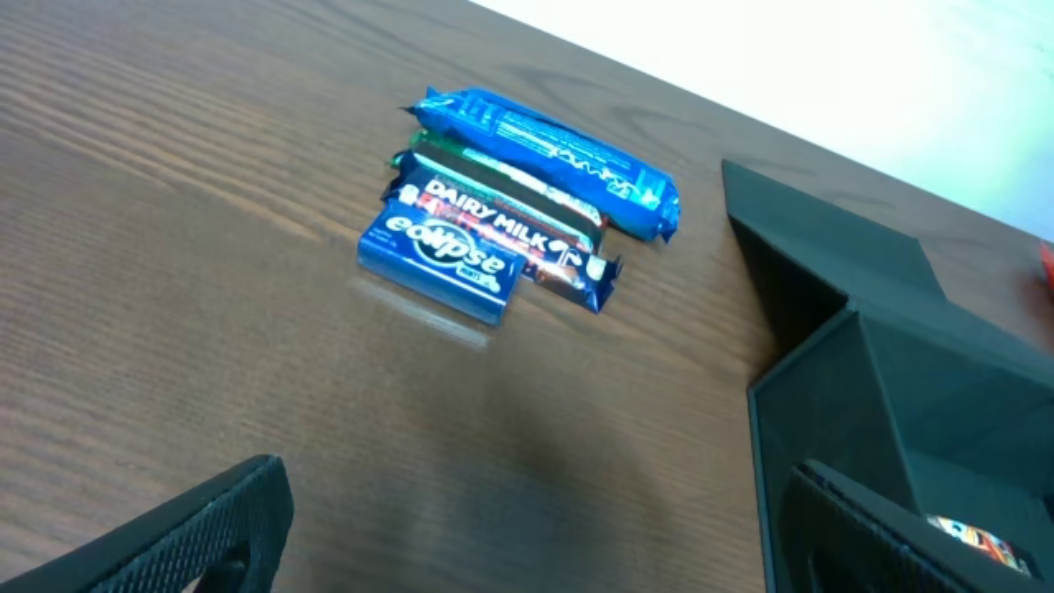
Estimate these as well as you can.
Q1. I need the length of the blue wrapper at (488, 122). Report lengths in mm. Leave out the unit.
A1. 171

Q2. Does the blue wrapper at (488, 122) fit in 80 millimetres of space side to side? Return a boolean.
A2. True

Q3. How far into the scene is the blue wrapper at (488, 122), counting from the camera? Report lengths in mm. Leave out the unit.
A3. 325

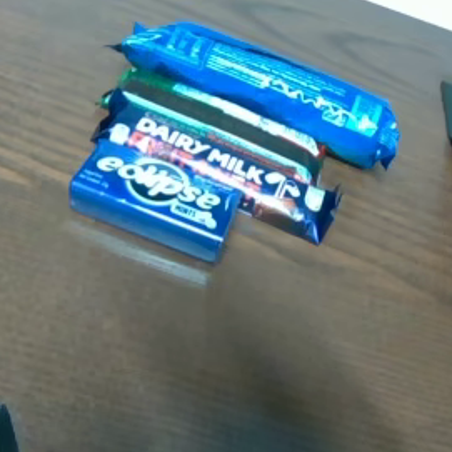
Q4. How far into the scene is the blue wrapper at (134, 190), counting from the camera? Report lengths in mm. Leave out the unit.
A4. 262

